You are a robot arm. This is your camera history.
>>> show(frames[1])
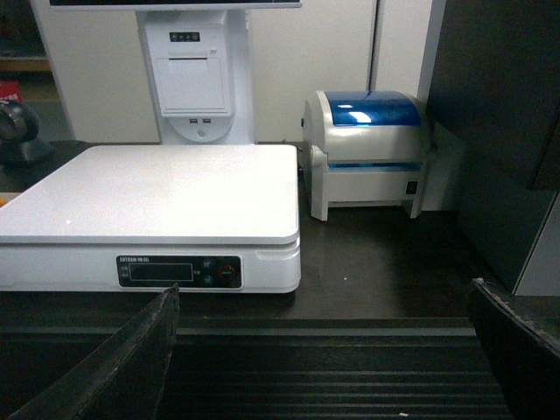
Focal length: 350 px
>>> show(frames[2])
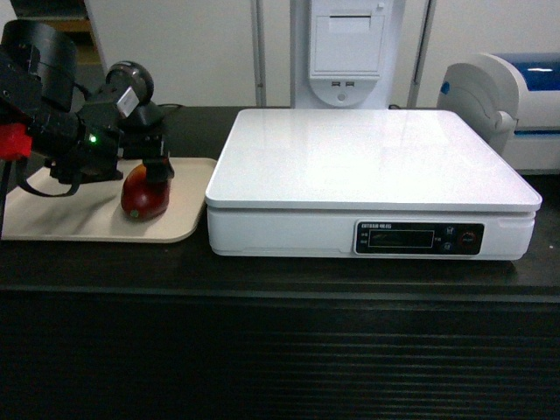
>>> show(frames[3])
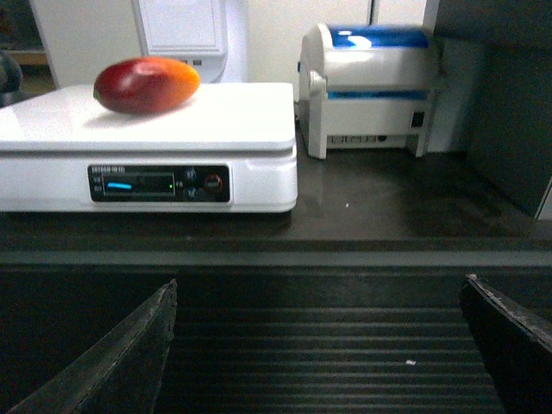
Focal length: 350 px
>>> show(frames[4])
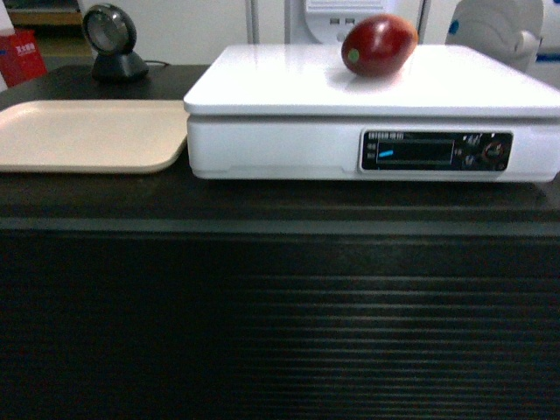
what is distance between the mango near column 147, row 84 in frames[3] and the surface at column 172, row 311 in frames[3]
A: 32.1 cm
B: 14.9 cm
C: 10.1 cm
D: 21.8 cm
A
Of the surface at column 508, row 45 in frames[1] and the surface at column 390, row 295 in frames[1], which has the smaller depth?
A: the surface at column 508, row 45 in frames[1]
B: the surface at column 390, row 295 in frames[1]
A
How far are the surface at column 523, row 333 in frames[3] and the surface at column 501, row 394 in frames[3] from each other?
1.9 cm
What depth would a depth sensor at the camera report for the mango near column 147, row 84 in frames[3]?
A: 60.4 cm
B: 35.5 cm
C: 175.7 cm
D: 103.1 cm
B
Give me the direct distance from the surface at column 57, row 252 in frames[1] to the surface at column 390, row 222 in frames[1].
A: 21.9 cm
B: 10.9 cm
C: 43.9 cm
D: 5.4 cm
C
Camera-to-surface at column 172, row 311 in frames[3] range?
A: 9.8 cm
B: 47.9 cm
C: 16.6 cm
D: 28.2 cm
A
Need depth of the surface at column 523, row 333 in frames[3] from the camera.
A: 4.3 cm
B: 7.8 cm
B
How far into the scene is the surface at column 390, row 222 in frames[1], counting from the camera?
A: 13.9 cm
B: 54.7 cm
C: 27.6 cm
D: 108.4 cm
B
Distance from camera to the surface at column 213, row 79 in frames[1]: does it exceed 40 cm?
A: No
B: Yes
B
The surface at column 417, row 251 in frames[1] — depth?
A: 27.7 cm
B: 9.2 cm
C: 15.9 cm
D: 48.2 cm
D
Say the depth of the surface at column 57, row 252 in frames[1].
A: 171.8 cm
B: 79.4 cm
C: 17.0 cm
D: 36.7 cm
D
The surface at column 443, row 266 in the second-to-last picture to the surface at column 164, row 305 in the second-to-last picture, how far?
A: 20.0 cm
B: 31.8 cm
B
